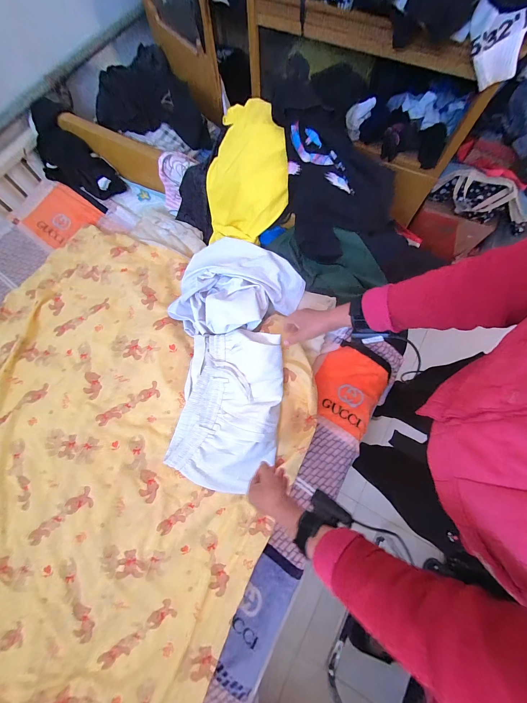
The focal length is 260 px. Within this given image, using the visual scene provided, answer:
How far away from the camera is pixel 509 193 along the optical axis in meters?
1.064

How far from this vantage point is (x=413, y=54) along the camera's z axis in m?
0.799

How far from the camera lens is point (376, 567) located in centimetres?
30.3

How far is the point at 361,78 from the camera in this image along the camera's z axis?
3.430 ft

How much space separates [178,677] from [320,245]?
1103mm

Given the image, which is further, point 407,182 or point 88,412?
point 407,182

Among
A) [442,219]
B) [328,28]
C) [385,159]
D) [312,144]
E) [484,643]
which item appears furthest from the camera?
[442,219]

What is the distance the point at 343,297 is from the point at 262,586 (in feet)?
2.547

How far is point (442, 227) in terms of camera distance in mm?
1249

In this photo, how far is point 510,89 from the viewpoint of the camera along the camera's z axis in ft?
3.243

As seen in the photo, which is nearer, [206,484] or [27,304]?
[206,484]

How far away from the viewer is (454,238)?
4.164 feet

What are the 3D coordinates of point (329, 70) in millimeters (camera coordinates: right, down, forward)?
(265, -1123, 1030)

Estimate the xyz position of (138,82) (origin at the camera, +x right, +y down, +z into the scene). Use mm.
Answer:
(-399, -855, 822)

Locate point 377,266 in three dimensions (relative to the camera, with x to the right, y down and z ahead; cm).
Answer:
(30.0, -22.5, 68.1)

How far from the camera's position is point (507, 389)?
228 millimetres

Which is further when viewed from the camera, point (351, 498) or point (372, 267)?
point (351, 498)

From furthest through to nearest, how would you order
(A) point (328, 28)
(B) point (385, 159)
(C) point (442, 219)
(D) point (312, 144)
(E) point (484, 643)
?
(C) point (442, 219), (B) point (385, 159), (A) point (328, 28), (D) point (312, 144), (E) point (484, 643)

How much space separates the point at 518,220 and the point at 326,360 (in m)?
1.166

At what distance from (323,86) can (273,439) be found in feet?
4.695

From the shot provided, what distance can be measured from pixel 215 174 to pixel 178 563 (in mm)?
1046

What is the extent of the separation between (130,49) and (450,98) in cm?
136.2

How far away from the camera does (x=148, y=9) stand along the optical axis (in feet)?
3.274
